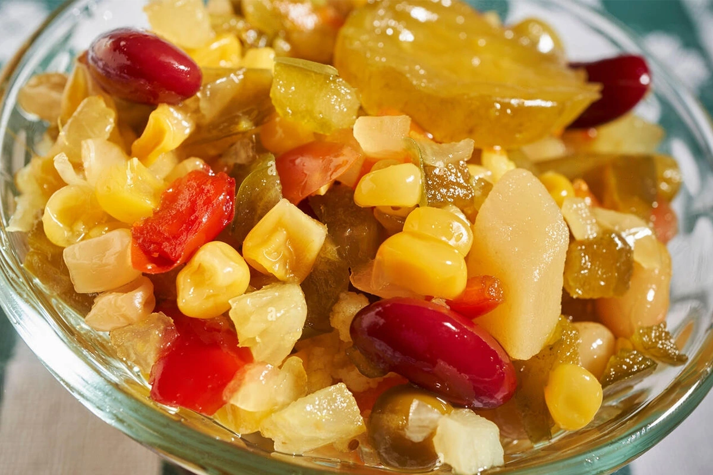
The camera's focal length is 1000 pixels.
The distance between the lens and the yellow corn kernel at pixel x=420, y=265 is 99mm.
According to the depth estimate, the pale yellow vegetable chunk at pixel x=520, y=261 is 103mm from the camera.
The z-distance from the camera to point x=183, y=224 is 101mm.
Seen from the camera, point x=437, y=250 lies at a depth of 99mm.
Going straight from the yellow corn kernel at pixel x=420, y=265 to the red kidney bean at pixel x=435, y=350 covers 9mm.
